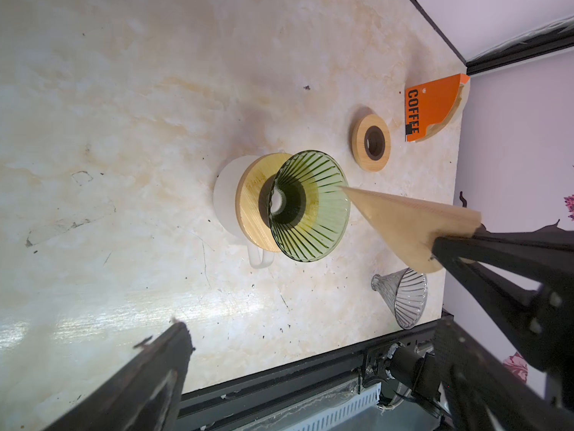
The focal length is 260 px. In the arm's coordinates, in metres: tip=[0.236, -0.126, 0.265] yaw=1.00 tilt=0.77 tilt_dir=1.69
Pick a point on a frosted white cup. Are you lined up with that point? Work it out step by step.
Frosted white cup: at (224, 206)
Going straight down, the gripper lands at: (174, 239)
Offset right in the picture ≈ 0.046 m
Offset up in the picture ≈ 0.036 m
Picture right, in the arm's axes = (cos(yaw), sin(yaw)) = (cos(1.00), sin(1.00)) = (0.540, 0.841)
Picture up, in the arm's axes = (-sin(yaw), cos(yaw)) = (-0.841, 0.540)
Move = offset right × picture right + offset up × picture up = 0.046 × (0.540, 0.841) + 0.036 × (-0.841, 0.540) = (-0.005, 0.058) m
New position = tip + move = (0.236, -0.126) + (-0.005, 0.058) = (0.231, -0.068) m
Distance to move = √((-0.005)² + 0.058²) = 0.058 m
Lined up (within 0.02 m)? 0.058 ≥ 0.02, so no
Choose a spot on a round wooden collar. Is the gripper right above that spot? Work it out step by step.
Round wooden collar: at (257, 179)
Going straight down, the gripper lands at: (174, 239)
Offset right in the picture ≈ 0.058 m
Offset up in the picture ≈ 0.063 m
Picture right, in the arm's axes = (cos(yaw), sin(yaw)) = (cos(1.00), sin(1.00)) = (0.540, 0.841)
Picture up, in the arm's axes = (-sin(yaw), cos(yaw)) = (-0.841, 0.540)
Move = offset right × picture right + offset up × picture up = 0.058 × (0.540, 0.841) + 0.063 × (-0.841, 0.540) = (-0.022, 0.083) m
New position = tip + move = (0.236, -0.126) + (-0.022, 0.083) = (0.214, -0.043) m
Distance to move = √((-0.022)² + 0.083²) = 0.086 m
Lined up (within 0.02 m)? 0.086 ≥ 0.02, so no
